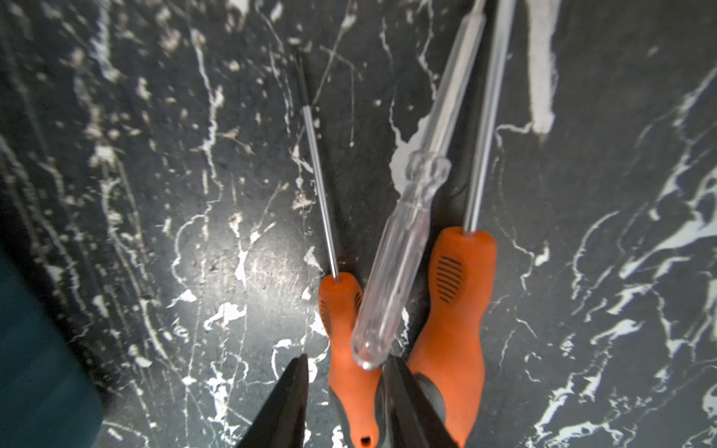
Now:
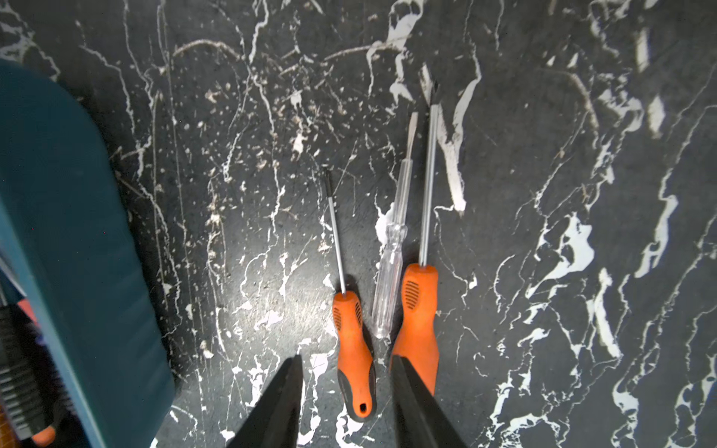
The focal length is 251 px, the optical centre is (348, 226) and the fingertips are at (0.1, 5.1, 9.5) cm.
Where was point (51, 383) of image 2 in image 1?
out of view
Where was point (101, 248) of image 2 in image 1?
out of view
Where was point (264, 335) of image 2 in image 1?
[221, 337]
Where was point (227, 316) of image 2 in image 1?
[160, 312]
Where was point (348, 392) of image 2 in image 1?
[344, 421]
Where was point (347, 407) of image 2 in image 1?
[344, 435]
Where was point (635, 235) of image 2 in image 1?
out of view
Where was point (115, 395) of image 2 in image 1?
out of view
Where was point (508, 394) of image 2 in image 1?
[564, 401]
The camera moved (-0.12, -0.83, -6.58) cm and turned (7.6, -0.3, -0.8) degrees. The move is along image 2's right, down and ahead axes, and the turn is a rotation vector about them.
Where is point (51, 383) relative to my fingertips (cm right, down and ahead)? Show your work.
In image 1: out of view, so can't triangulate
Estimated depth: about 16.4 cm
Right of the camera: about -19.5 cm
Down from the camera: about 9.6 cm
From the fingertips = (right, down, depth) - fingertips = (-19.5, 9.6, 16.4) - (0.1, 5.1, 9.5) = (-19.6, 4.5, 6.9) cm
Between the fingers? no
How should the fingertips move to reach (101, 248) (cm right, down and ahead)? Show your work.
In image 1: out of view, so can't triangulate
Estimated depth: about 13.1 cm
Right of the camera = (x - centre x) * depth / focal length = (101 - 348) * 13.1 / 251 = -12.9 cm
Down from the camera = (y - centre y) * depth / focal length = (248 - 226) * 13.1 / 251 = 1.1 cm
From the fingertips = (right, down, depth) - fingertips = (-12.9, 1.1, 13.1) - (0.1, 5.1, 9.5) = (-13.0, -4.0, 3.6) cm
Between the fingers? no
